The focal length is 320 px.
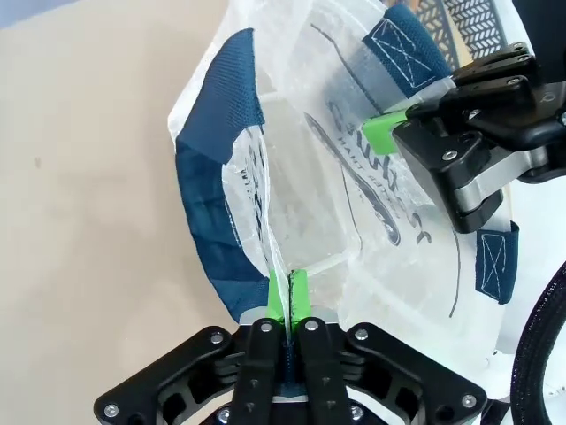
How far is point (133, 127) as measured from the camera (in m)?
0.318

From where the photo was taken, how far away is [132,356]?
325 mm

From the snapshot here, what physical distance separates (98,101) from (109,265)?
18.2cm

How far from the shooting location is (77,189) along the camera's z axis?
0.297 meters

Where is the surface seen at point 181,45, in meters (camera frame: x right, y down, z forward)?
(-0.120, -0.204, 0.332)

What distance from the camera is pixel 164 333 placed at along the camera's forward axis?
0.341m

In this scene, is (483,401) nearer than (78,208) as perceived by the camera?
Yes

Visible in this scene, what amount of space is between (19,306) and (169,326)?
0.187 m

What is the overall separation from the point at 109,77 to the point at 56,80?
6.7 centimetres

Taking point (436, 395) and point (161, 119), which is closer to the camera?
point (436, 395)

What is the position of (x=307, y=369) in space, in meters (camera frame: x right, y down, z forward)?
(0.007, 0.045, 0.087)

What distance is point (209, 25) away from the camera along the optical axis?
1.127 ft

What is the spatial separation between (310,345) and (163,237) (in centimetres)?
27.9

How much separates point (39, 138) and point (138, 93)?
126mm

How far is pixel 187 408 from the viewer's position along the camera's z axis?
0.092 metres

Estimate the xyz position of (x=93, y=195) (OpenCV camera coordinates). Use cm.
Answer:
(-20.4, -2.3, 30.4)

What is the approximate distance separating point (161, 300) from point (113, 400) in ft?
0.935

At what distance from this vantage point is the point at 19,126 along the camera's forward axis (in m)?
0.261

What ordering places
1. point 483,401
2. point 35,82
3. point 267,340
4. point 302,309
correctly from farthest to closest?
point 35,82, point 302,309, point 267,340, point 483,401

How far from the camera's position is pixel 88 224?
30.3 centimetres

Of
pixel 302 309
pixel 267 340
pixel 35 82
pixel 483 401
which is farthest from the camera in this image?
pixel 35 82

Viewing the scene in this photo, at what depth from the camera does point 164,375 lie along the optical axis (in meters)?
0.085
